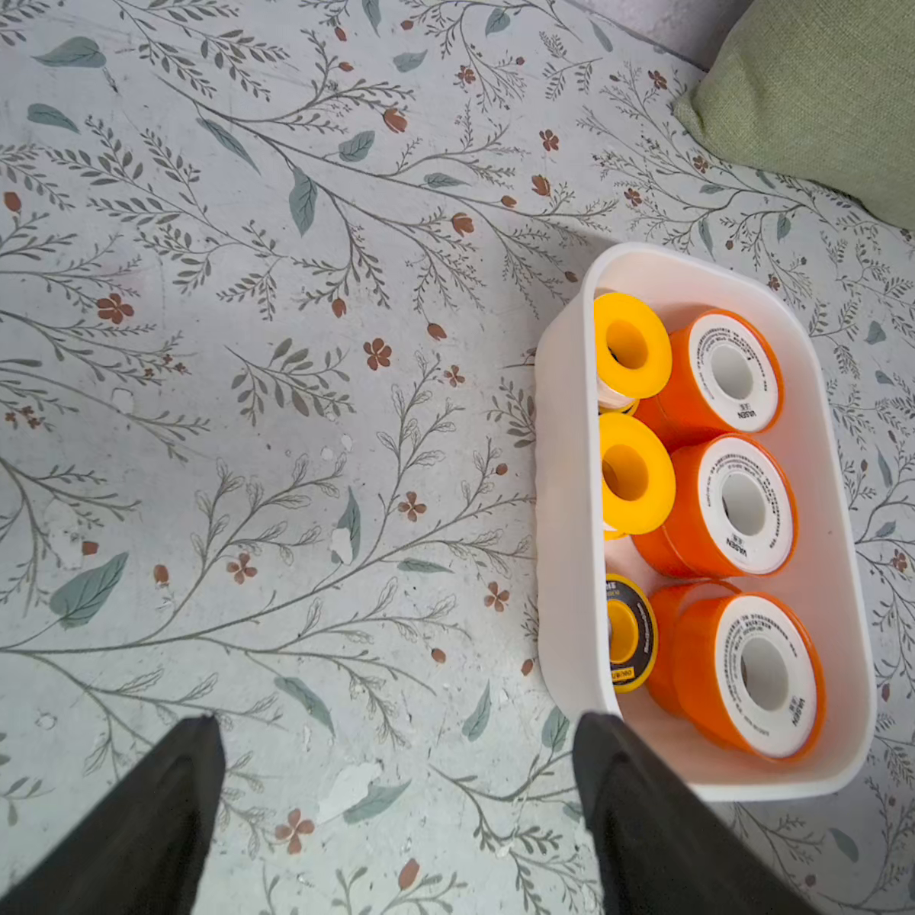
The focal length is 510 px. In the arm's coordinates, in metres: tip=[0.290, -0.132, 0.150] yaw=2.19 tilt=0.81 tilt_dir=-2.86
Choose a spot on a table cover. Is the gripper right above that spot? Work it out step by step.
Table cover: pixel (150, 268)
Going straight down, the gripper lands at: (305, 666)
Gap right in the picture ≈ -0.084 m
Gap up in the picture ≈ 0.170 m
Picture right, in the arm's axes = (cos(yaw), sin(yaw)) = (cos(2.19), sin(2.19)) = (-0.580, 0.814)
Picture up, in the arm's axes = (-sin(yaw), cos(yaw)) = (-0.814, -0.580)
Move = gap right · picture right + gap up · picture up = -0.084 · (-0.580, 0.814) + 0.170 · (-0.814, -0.580) = (-0.090, -0.167) m
Target = tip + move = (0.290, -0.132) + (-0.090, -0.167) = (0.200, -0.299) m
Length of the move = √((-0.090)² + (-0.167)²) = 0.190 m
Lined up (within 0.02 m)? 0.190 ≥ 0.02, so no
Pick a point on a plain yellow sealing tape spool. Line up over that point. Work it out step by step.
Plain yellow sealing tape spool: pixel (633, 345)
Going straight down, the gripper lands at: (305, 666)
Gap right in the picture ≈ 0.166 m
Gap up in the picture ≈ 0.155 m
Picture right, in the arm's axes = (cos(yaw), sin(yaw)) = (cos(2.19), sin(2.19)) = (-0.580, 0.814)
Picture up, in the arm's axes = (-sin(yaw), cos(yaw)) = (-0.814, -0.580)
Move = gap right · picture right + gap up · picture up = 0.166 · (-0.580, 0.814) + 0.155 · (-0.814, -0.580) = (-0.222, 0.045) m
Target = tip + move = (0.290, -0.132) + (-0.222, 0.045) = (0.068, -0.087) m
Length of the move = √((-0.222)² + 0.045²) = 0.227 m
Lined up to begin with (within 0.02 m)? 0.227 ≥ 0.02, so no
